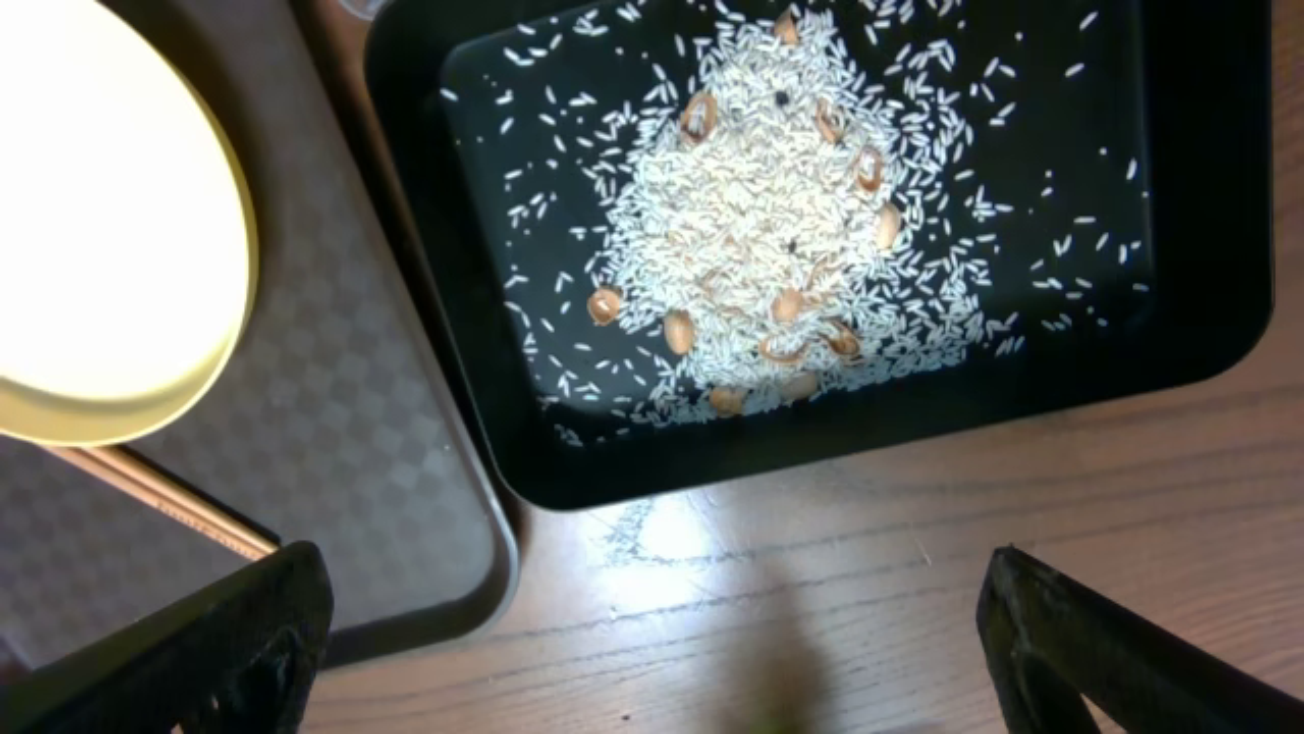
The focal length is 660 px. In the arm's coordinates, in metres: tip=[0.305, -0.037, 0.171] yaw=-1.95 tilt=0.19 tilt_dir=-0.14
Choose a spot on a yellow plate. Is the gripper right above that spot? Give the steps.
Yellow plate: at (129, 237)
Spot straight below the gripper: (668, 343)
Error right in the picture ≈ -0.225 m
Error up in the picture ≈ 0.042 m
Picture right, in the arm's axes = (cos(yaw), sin(yaw)) = (cos(-1.95), sin(-1.95)) = (-0.370, -0.929)
Picture up, in the arm's axes = (-sin(yaw), cos(yaw)) = (0.929, -0.370)
Move = error right × picture right + error up × picture up = -0.225 × (-0.370, -0.929) + 0.042 × (0.929, -0.370) = (0.122, 0.193) m
Target = tip + move = (0.305, -0.037) + (0.122, 0.193) = (0.427, 0.156) m
Length of the move = √(0.122² + 0.193²) = 0.228 m
Lined up (within 0.02 m)? 0.228 ≥ 0.02, so no
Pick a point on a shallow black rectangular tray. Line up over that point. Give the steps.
Shallow black rectangular tray: at (1184, 58)
Spot straight below the gripper: (668, 343)
Error right in the picture ≈ 0.172 m
Error up in the picture ≈ 0.103 m
Picture right, in the arm's axes = (cos(yaw), sin(yaw)) = (cos(-1.95), sin(-1.95)) = (-0.370, -0.929)
Picture up, in the arm's axes = (-sin(yaw), cos(yaw)) = (0.929, -0.370)
Move = error right × picture right + error up × picture up = 0.172 × (-0.370, -0.929) + 0.103 × (0.929, -0.370) = (0.032, -0.198) m
Target = tip + move = (0.305, -0.037) + (0.032, -0.198) = (0.337, -0.235) m
Length of the move = √(0.032² + (-0.198)²) = 0.201 m
Lined up before the move (within 0.02 m)? 0.201 ≥ 0.02, so no
